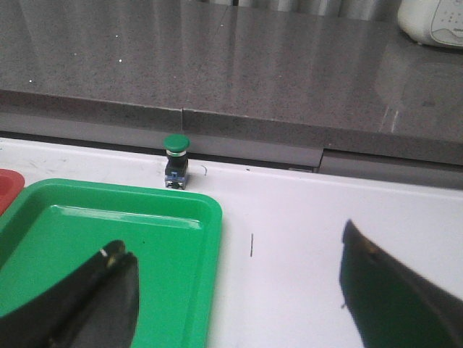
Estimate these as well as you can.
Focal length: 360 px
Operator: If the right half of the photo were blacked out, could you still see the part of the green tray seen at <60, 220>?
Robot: yes
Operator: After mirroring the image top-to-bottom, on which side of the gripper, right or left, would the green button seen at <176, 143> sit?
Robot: left
